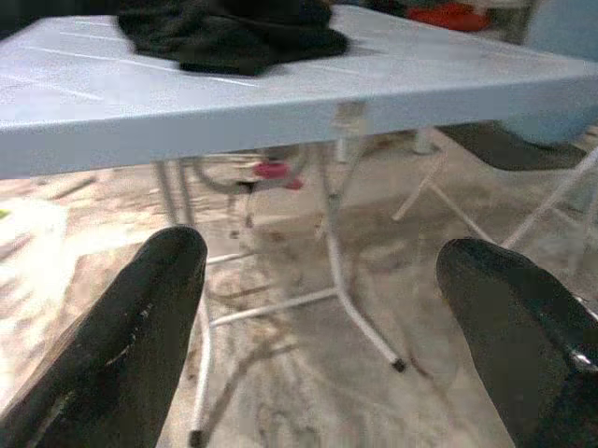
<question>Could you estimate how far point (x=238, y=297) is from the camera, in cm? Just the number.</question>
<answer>110.3</answer>
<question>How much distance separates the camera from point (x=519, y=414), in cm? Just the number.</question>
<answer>7.2</answer>
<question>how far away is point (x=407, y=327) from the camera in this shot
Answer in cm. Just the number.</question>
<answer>102.1</answer>
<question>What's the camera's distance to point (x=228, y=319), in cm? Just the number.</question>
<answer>88.4</answer>
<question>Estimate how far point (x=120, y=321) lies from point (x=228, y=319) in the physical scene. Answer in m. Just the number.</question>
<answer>0.860</answer>
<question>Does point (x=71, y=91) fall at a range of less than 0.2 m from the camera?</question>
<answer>Nope</answer>
